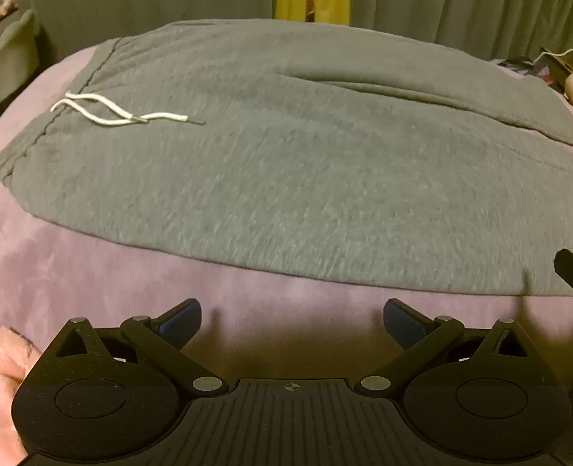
Q1. distance the spot at pixel [463, 88] and the spot at pixel [130, 414]
Use millimetres.
A1. 406mm

Q2. Who's farther from the camera here, the spot at pixel [446, 191] or the spot at pixel [360, 304]?
A2. the spot at pixel [446, 191]

Q3. Which is closer to where the photo was taken from, the spot at pixel [161, 417] or the spot at pixel [132, 97]?
A3. the spot at pixel [161, 417]

